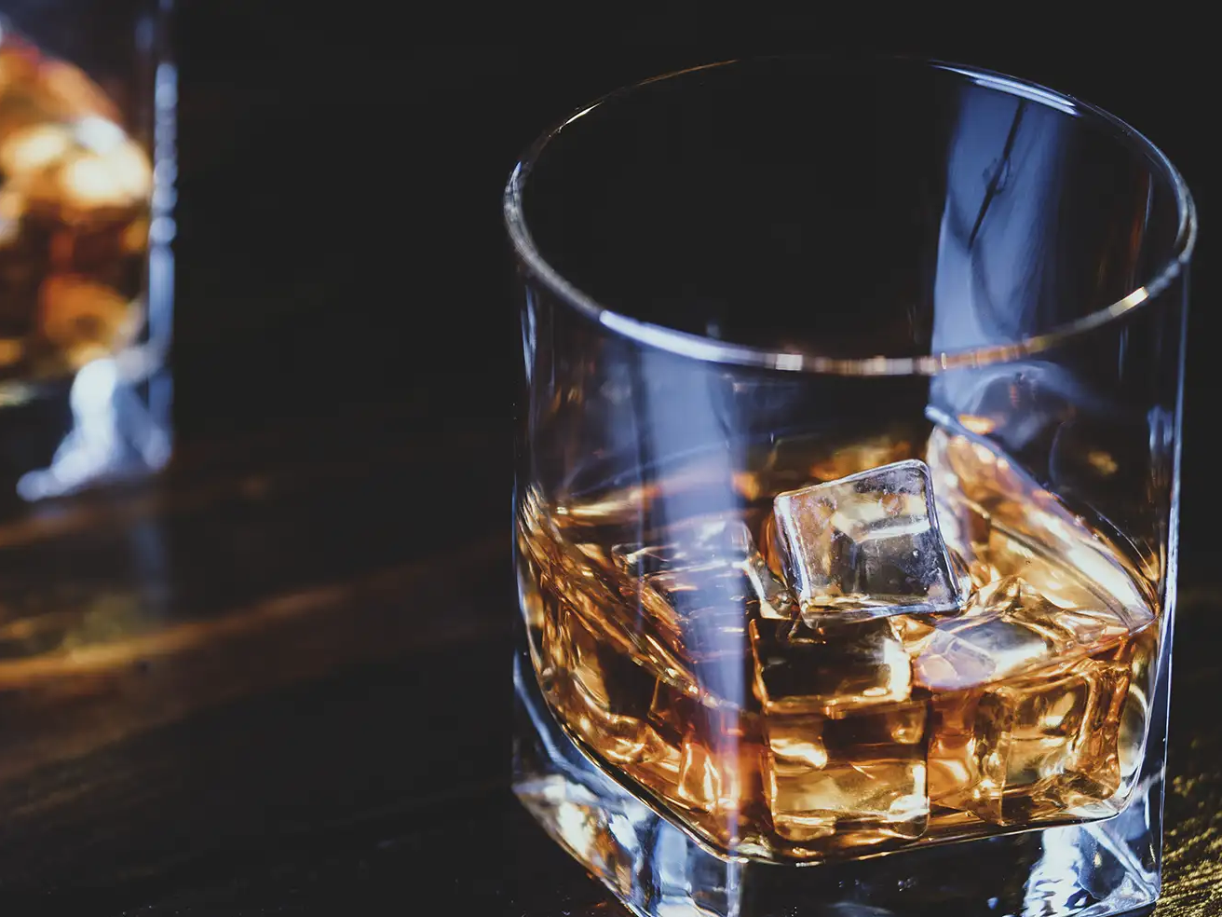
depth reading for the ice cube located at x=1027, y=532 ... 41.9 cm.
the ice cube located at x=1027, y=532 len ... 3.5 cm.
the glass rim located at x=856, y=362 max extent ... 7.8 cm.
